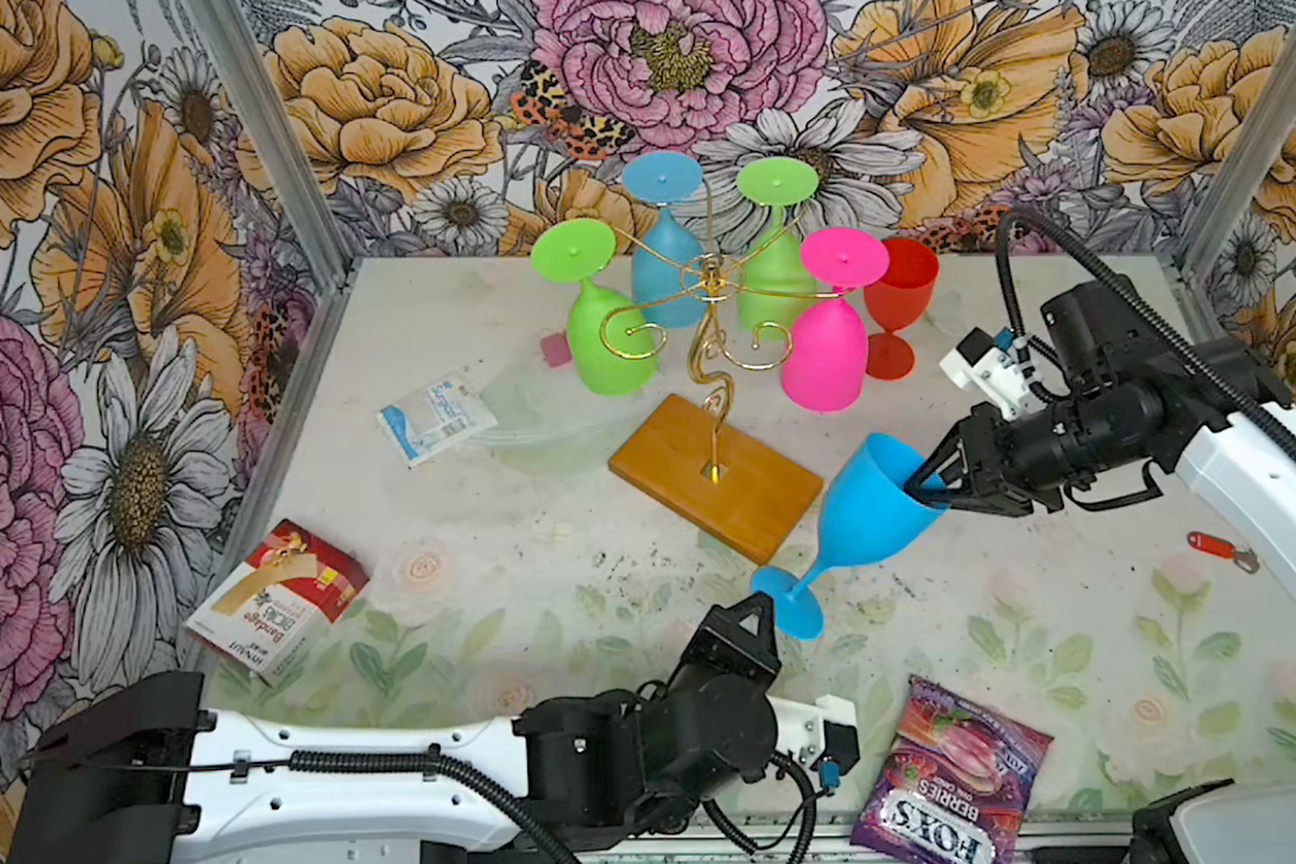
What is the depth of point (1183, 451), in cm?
54.5
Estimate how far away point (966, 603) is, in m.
0.937
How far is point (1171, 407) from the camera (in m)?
0.545
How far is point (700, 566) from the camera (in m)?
0.955
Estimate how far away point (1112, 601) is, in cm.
93.7
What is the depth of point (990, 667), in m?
0.892
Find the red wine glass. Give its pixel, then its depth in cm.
(902, 297), 104.2 cm
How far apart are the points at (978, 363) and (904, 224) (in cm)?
55.6
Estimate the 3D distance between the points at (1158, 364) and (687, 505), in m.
0.551
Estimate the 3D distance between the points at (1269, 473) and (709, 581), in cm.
57.4
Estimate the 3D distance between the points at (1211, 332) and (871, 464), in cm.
79.0
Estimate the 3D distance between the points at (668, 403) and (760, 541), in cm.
21.0
